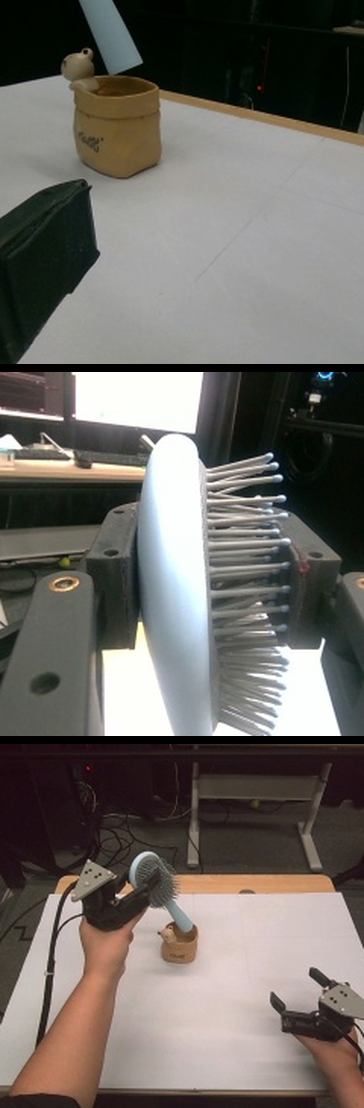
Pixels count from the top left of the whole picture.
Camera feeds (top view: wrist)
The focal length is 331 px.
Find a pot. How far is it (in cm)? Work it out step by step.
Position in the image: (117, 125)
Endpoints: (75, 127), (160, 127)
Size in the image = 160 − 75 = 85 px
Real size ≈ 7.6 cm
Distance = focal length × real size / size in the image = 331 × 7.6 / 85 = 29.6 cm
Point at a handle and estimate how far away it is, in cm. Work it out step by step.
Position in the image: (108, 34)
Endpoints: (95, 39), (125, 25)
Size in the image = √((125 − 95)² + (39 − 25)²) = 33 px
Real size ≈ 2.7 cm
Distance = focal length × real size / size in the image = 331 × 2.7 / 33 = 27.1 cm
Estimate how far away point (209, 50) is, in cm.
154.3
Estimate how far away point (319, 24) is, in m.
1.475
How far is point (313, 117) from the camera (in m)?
1.673
